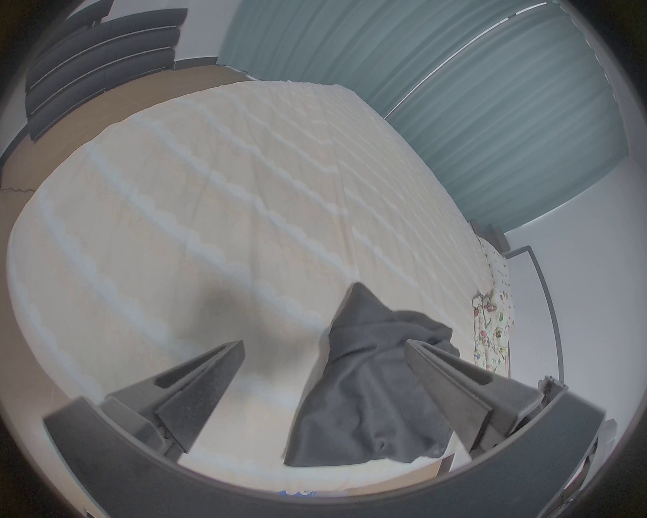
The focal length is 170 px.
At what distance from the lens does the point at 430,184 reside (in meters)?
0.753

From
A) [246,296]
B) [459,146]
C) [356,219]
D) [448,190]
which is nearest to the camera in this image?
[246,296]

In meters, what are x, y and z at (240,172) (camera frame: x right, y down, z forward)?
(-0.097, -0.102, 0.182)

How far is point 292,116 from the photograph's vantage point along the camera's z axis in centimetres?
29.8

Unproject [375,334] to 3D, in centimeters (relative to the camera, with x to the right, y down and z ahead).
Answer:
(5.5, 7.9, 16.8)

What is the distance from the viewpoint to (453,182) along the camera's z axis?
1.268 m

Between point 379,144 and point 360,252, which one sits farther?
point 379,144

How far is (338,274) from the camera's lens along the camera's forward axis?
204mm

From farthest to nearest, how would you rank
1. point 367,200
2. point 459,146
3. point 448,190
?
point 448,190, point 459,146, point 367,200

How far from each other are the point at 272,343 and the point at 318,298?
0.064 m

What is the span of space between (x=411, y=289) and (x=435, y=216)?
0.420 meters

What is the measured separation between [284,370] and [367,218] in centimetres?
24.6

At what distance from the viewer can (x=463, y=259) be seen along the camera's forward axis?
0.612 meters

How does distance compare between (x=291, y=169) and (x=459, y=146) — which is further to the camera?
(x=459, y=146)

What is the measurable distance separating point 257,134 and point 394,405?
16.15 inches

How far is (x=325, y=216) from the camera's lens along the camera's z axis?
0.230m

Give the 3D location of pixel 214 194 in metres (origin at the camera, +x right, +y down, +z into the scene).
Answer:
(-0.110, -0.065, 0.155)

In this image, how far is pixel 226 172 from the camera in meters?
0.172

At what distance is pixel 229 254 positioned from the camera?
144 mm

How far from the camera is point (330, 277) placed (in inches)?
7.70

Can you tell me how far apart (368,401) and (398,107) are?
159.5cm

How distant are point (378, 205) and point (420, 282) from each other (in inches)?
6.73

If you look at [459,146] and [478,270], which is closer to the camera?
[478,270]
